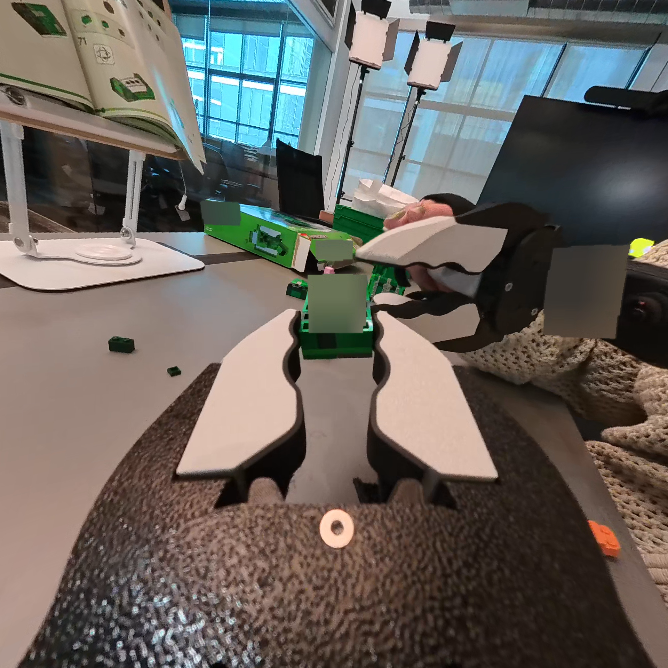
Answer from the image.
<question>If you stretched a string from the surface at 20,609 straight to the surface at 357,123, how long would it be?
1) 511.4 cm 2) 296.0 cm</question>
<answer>1) 511.4 cm</answer>
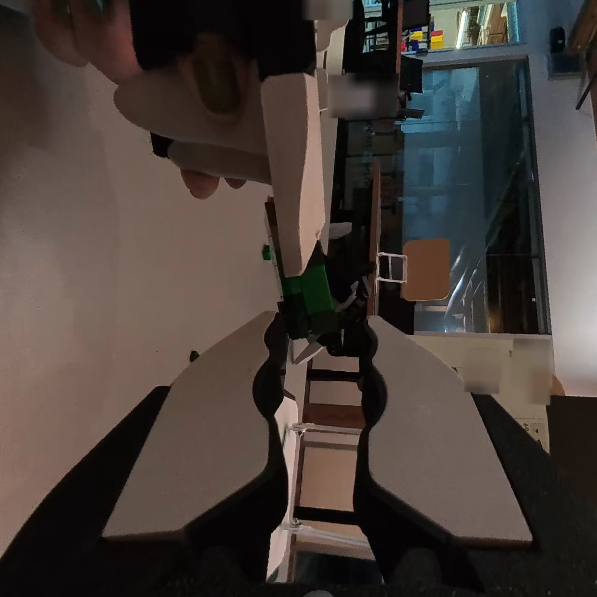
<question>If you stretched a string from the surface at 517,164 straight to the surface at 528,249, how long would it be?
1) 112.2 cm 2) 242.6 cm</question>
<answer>1) 112.2 cm</answer>
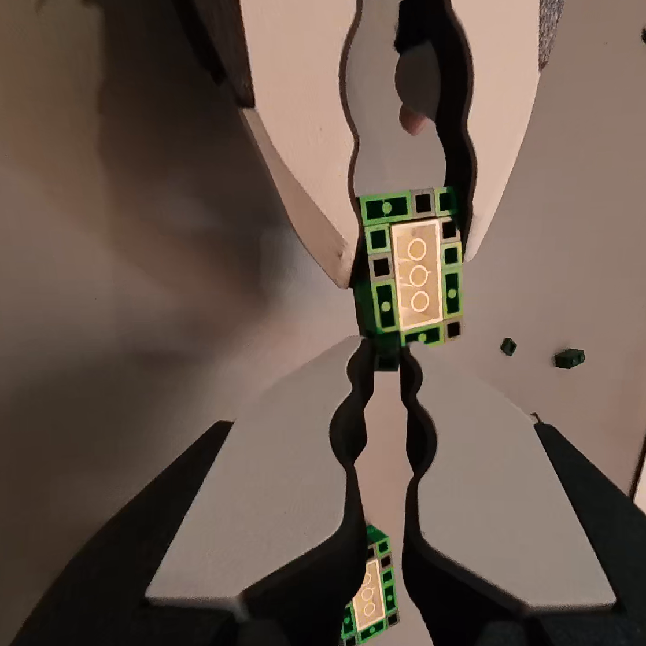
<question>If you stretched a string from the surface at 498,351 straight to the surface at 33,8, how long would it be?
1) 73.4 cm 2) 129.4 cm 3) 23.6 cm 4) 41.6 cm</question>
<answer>3) 23.6 cm</answer>
